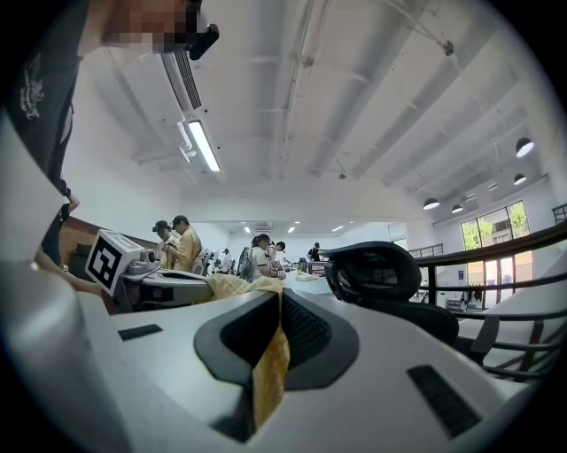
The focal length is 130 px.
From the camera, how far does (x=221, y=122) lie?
204.2 cm

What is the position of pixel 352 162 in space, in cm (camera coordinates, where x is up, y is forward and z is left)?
(198.2, 378.4, -215.8)

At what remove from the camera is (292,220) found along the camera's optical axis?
13.249 feet

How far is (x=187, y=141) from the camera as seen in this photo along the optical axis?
62.81 inches

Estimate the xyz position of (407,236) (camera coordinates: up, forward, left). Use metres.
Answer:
(-0.545, 4.542, -5.325)

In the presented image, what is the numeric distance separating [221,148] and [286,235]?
4392 millimetres

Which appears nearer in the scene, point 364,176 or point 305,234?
point 364,176

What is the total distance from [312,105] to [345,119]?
81.2 centimetres

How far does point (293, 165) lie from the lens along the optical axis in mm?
3745

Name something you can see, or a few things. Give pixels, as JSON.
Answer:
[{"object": "yellow cloth", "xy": [270, 372]}]

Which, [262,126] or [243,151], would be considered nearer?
[262,126]

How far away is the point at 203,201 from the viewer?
3.651 metres

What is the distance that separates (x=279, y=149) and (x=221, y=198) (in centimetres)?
219.9

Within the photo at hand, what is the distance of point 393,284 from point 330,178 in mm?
4535

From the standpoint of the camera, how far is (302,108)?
207.6 centimetres

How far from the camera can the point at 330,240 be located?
6.177 metres

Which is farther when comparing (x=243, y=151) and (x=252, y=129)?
(x=243, y=151)

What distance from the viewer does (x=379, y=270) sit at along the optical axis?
10.90 inches
